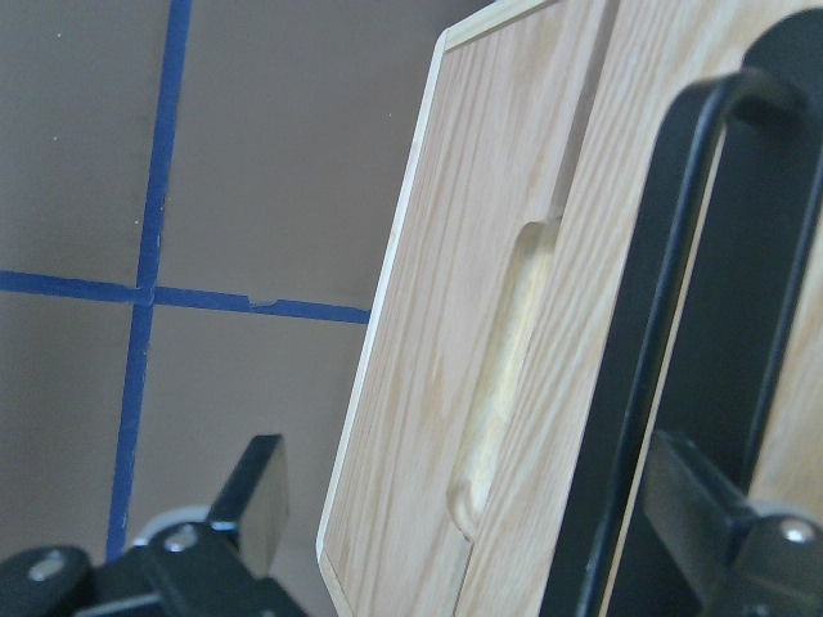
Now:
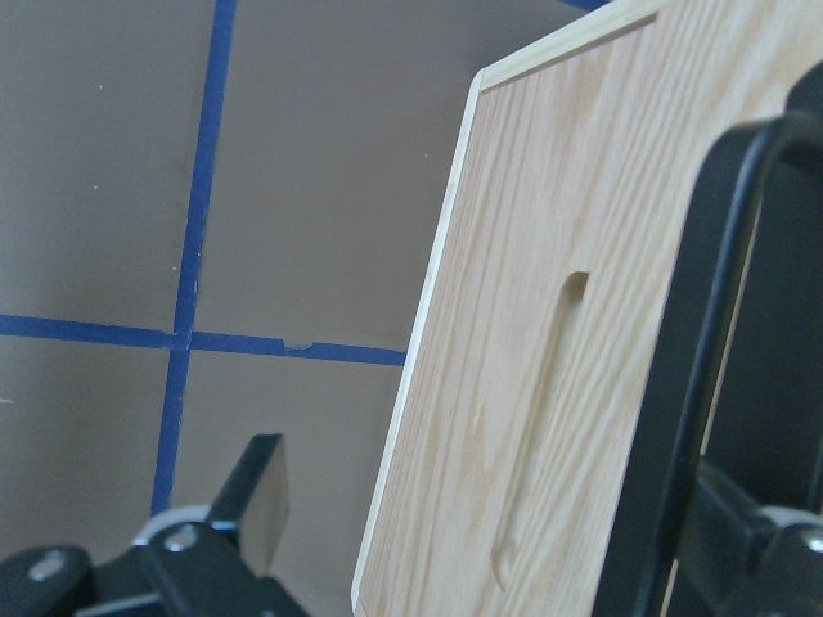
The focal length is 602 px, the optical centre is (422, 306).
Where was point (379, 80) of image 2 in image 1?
[344, 37]
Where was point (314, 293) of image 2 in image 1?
[278, 250]
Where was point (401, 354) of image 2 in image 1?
[364, 312]
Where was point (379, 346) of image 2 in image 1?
[342, 304]
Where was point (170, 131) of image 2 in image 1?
[130, 83]
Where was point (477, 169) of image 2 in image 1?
[440, 128]
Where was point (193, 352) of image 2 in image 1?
[156, 307]
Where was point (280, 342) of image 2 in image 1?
[244, 298]
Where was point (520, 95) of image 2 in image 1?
[481, 54]
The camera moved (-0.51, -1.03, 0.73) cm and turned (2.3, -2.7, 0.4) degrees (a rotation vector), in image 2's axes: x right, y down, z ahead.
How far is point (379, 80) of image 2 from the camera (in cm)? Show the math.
In image 1: (344, 37)
Lens distortion: small
Without the rotation = (344, 37) rotated by (-2.3, 2.7, -0.4) degrees = (372, 67)
Disparity in y = 67 − 80 = -13 px
Pixels from centre = 67 − 306 = -239 px
Depth = (focal length × move down − pixels from centre × move ahead) / disparity = (602 × (-1.03) − (-239) × 0.73) / (-13) = (-620.06 − (-174.47)) / (-13) = -445.59 / (-13) = 34.3 cm
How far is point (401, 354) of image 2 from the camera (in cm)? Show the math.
In image 1: (364, 312)
Lens distortion: small
Without the rotation = (364, 312) rotated by (-2.3, 2.7, -0.4) degrees = (393, 336)
Disparity in y = 336 − 354 = -18 px
Pixels from centre = 336 − 306 = 30 px
Depth = (focal length × move down − pixels from centre × move ahead) / disparity = (602 × (-1.03) − 30 × 0.73) / (-18) = (-620.06 − 21.9) / (-18) = -641.96 / (-18) = 35.7 cm
